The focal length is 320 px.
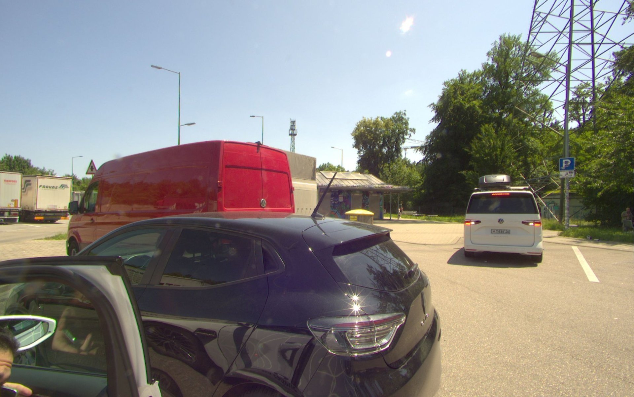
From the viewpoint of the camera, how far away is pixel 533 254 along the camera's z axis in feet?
26.4

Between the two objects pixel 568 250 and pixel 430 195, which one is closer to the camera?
pixel 568 250

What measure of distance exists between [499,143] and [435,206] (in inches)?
1001

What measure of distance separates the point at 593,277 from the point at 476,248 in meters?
2.42

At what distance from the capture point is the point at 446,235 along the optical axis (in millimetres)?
16505

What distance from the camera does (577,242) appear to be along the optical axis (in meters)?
13.2

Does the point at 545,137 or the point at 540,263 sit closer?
the point at 540,263

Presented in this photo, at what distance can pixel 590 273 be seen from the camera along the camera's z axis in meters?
7.27

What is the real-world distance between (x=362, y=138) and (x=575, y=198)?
122 ft

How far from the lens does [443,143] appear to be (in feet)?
168

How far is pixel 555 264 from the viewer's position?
8.22 metres

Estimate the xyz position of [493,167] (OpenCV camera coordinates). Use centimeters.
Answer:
(1715, -342, 3152)

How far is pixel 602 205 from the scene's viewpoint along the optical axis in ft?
92.0

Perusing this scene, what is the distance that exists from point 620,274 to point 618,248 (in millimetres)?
5455

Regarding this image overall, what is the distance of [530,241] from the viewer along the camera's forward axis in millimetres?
8093

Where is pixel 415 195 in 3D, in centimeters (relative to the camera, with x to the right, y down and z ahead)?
(1718, -151, 5696)

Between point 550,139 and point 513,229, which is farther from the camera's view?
point 550,139

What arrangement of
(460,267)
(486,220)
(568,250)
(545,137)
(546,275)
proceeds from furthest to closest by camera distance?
(545,137) → (568,250) → (486,220) → (460,267) → (546,275)

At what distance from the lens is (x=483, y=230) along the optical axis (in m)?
8.64

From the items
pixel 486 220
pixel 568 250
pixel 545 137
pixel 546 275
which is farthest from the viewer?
pixel 545 137

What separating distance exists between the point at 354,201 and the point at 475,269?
73.2 ft

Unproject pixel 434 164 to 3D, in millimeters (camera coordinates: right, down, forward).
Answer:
(18383, -5988, 50746)

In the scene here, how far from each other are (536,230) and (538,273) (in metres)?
1.14
